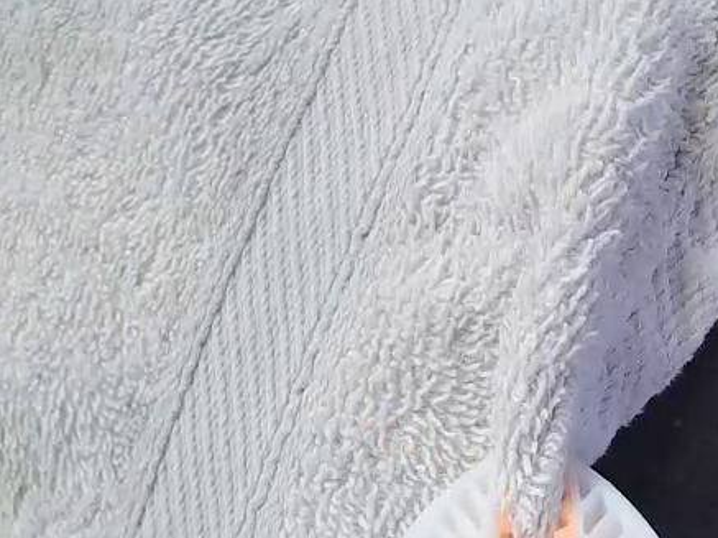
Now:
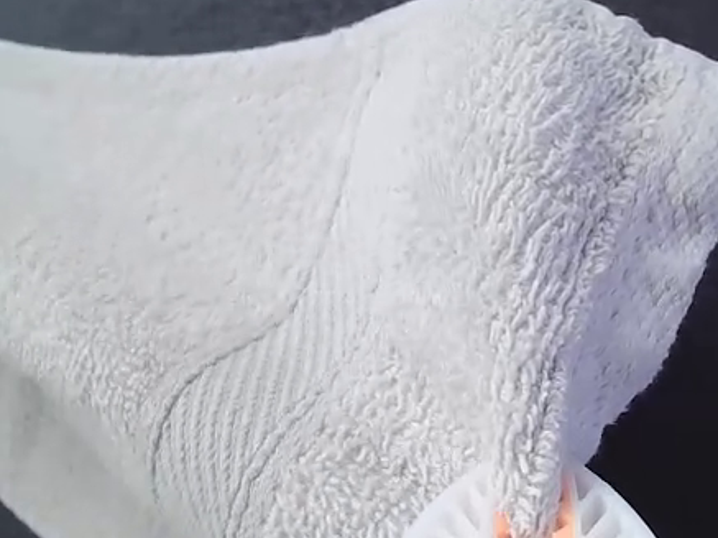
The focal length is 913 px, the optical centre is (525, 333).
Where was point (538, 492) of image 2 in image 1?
moved
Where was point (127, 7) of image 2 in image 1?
out of view
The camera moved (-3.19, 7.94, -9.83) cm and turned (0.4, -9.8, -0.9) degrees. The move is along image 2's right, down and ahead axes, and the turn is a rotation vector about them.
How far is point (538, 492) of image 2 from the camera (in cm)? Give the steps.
In image 1: it moved, so can't triangulate
Depth ≈ 12.5 cm
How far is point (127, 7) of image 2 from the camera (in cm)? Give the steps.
In image 1: out of view, so can't triangulate
Depth ≈ 29.3 cm
